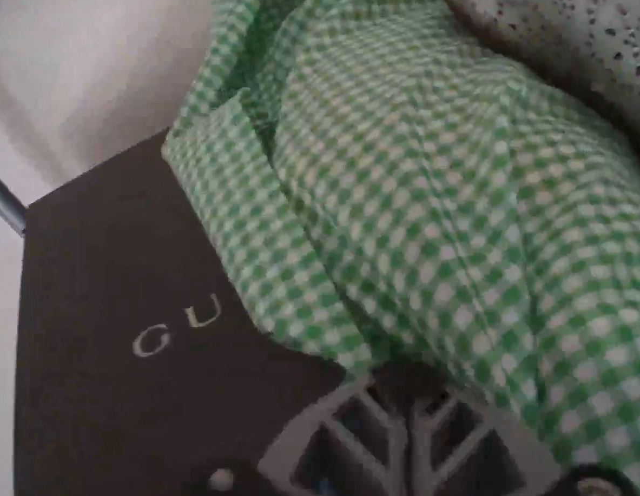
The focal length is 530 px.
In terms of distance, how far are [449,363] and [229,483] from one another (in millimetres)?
60

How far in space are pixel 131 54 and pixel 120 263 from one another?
15.7cm

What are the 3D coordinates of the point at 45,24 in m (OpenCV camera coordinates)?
(-0.154, -0.122, 0.288)

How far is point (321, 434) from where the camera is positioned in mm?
98

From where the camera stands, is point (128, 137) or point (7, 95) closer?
point (7, 95)

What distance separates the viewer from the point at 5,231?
0.339 meters

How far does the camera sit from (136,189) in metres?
0.252

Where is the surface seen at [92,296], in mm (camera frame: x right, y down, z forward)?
(-88, 18, 209)

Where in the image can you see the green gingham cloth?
(473, 227)

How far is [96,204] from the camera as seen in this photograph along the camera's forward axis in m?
0.255

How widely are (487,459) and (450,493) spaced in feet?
0.039

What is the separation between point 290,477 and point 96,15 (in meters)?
0.296

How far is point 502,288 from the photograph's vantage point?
0.119 m

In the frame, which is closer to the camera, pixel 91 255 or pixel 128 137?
pixel 91 255

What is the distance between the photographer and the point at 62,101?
31.3 cm

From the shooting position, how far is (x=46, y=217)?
0.263 m

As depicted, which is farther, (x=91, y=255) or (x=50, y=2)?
(x=50, y=2)

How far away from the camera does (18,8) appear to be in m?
0.278
